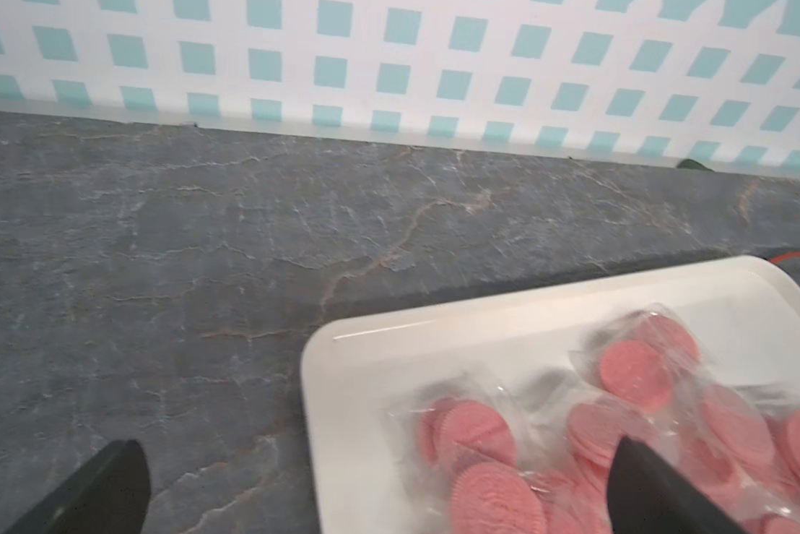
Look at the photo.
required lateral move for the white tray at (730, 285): right
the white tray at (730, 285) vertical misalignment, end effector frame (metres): 0.15 down
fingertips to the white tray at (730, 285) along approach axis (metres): 0.26
